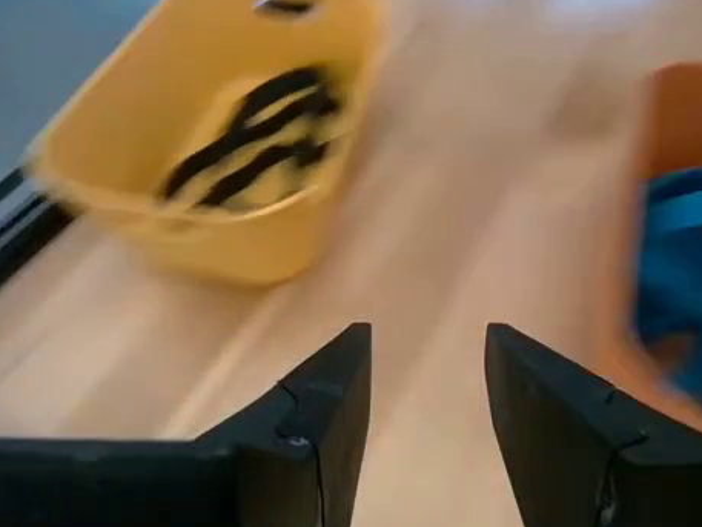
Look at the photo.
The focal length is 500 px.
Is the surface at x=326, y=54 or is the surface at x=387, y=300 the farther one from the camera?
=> The surface at x=326, y=54.
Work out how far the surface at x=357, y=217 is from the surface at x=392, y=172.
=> 1.7 inches.
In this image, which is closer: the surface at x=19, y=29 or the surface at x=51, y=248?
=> The surface at x=51, y=248.
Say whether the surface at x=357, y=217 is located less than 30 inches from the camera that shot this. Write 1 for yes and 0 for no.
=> 1
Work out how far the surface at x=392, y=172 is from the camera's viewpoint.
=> 13.0 inches.
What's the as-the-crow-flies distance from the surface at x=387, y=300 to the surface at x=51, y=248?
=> 8.3 inches.
